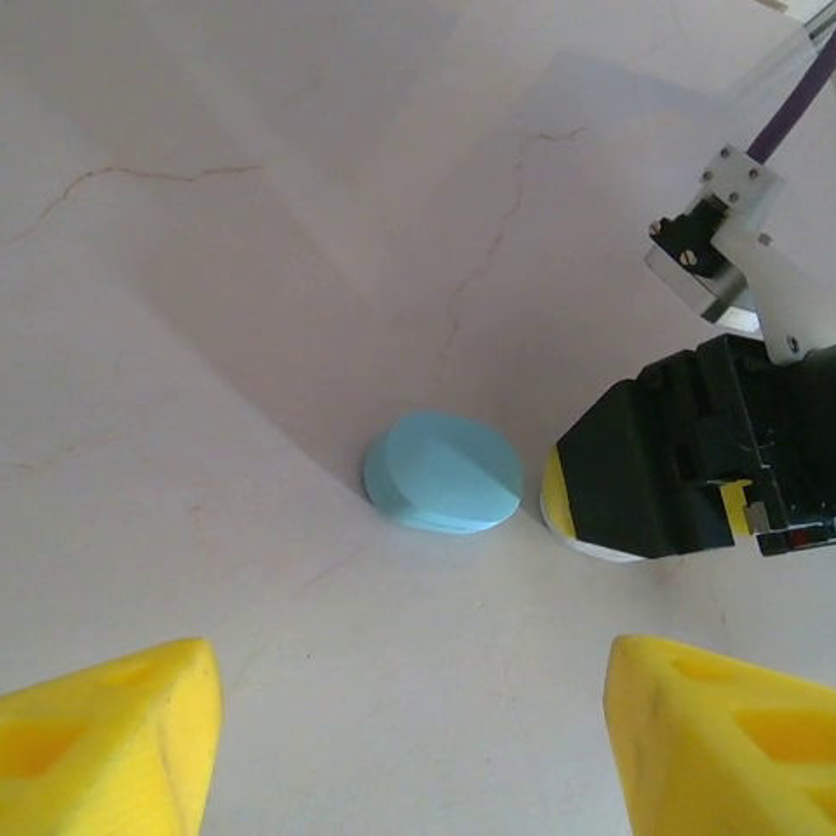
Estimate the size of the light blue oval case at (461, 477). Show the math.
True size ≈ 6.0 cm
Edge pixels: (367, 458), (521, 489)
Size in the image = √((521 - 367)² + (489 - 458)²) = 157 px
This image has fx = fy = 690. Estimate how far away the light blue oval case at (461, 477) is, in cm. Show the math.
Depth = focal length × true size / size in the image = 690 × 6.0 / 157 = 26.4 cm
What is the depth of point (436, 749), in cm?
23.2
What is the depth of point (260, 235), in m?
0.273
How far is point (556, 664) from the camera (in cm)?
26.9
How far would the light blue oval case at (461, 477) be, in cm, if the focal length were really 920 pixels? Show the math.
Depth = focal length × true size / size in the image = 920 × 6.0 / 157 = 35.2 cm
